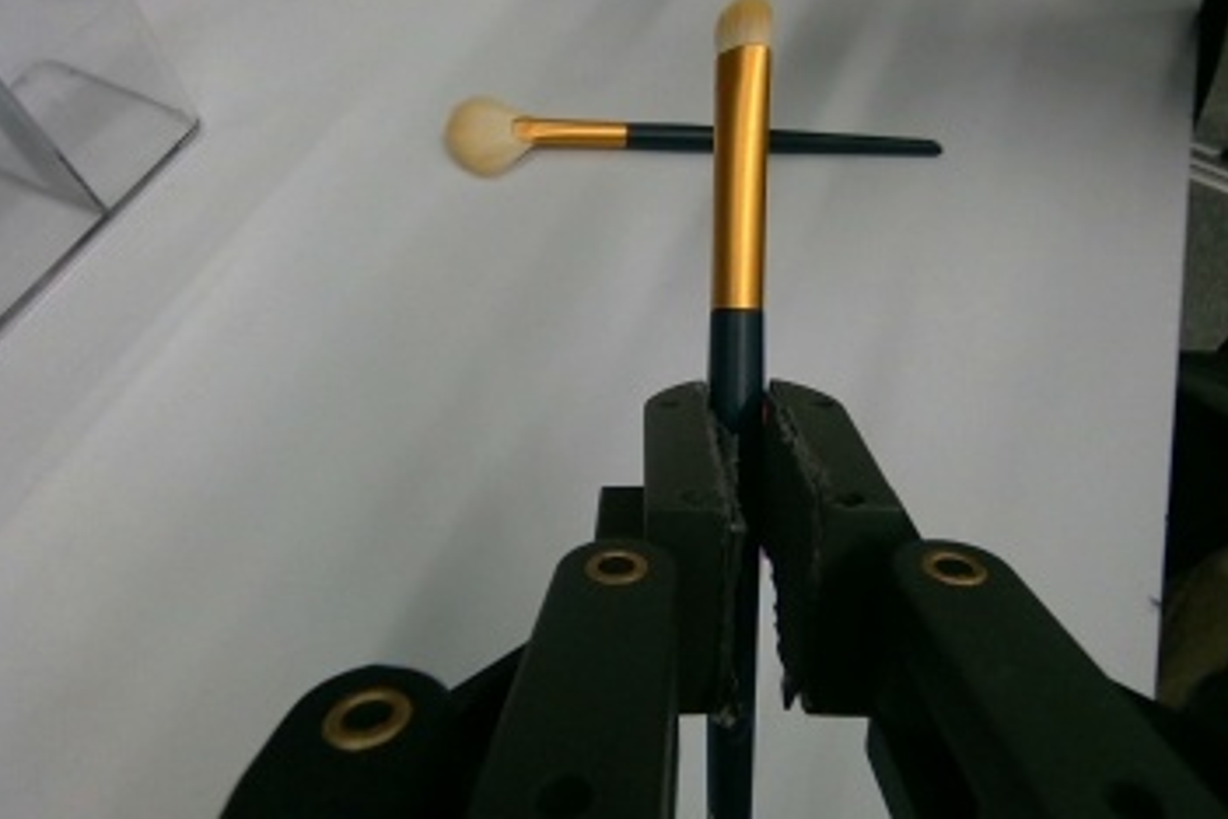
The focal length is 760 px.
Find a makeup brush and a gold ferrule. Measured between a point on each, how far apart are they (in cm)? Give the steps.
Makeup brush: at (495, 131), depth ≈ 23.3 cm
Gold ferrule: at (739, 127), depth ≈ 9.3 cm
Offset in the image plane ≈ 8.0 cm
Depth offset = 23.3 − 9.3 = 14.0 cm
Total distance = √(offset in the image plane² + depth offset²) = √(8.0² + 14.0²) = 16.1 cm
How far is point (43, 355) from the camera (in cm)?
19.2
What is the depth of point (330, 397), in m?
0.196
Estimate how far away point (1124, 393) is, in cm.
22.5
